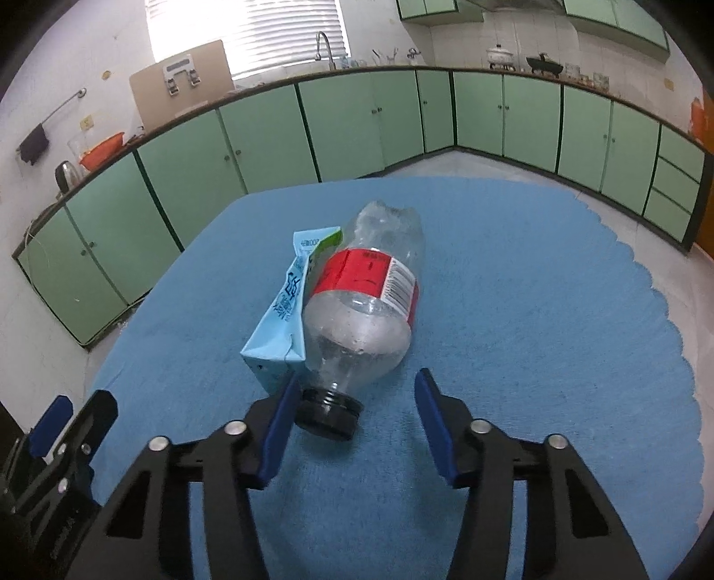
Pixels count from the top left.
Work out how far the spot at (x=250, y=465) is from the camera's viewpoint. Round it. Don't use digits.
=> Six centimetres.
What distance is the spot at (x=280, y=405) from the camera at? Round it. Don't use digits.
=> Nine centimetres.
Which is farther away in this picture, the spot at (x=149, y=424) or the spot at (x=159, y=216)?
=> The spot at (x=159, y=216).
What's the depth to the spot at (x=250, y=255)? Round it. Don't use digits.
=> Twenty-eight centimetres.
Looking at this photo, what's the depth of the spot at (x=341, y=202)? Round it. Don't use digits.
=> Thirty-three centimetres.
